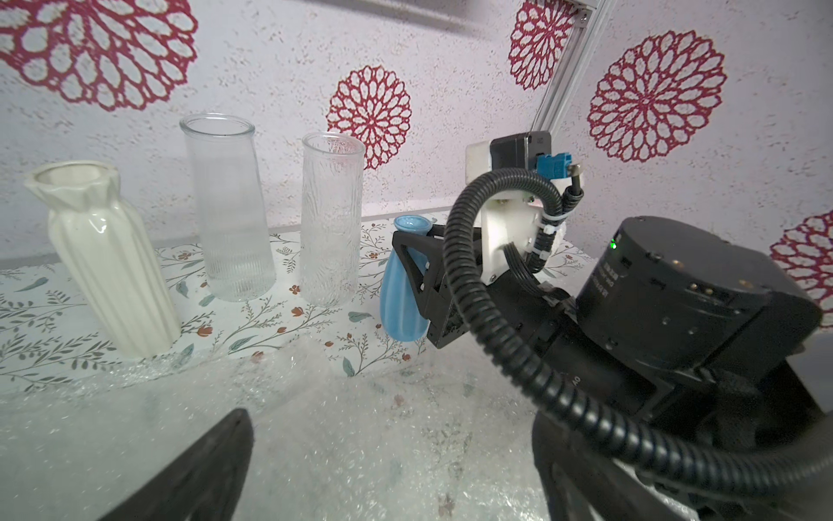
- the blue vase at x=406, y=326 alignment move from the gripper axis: Right: 1.0 cm / down: 11.1 cm.
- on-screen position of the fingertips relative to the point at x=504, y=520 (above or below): Above.
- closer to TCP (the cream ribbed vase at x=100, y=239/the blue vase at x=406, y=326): The blue vase.
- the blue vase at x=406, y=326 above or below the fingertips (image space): Above.
